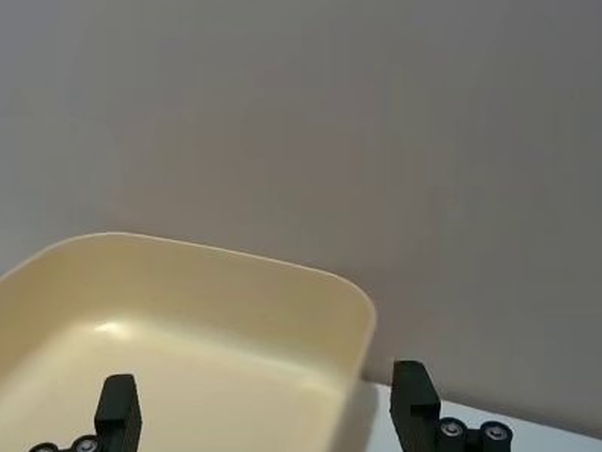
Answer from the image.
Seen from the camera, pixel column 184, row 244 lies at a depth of 0.428 m.
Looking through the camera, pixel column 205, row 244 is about 0.431 m away.
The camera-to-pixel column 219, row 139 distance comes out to 0.387 m.
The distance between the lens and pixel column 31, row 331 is 0.409 m.
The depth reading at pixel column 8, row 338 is 0.389 m.
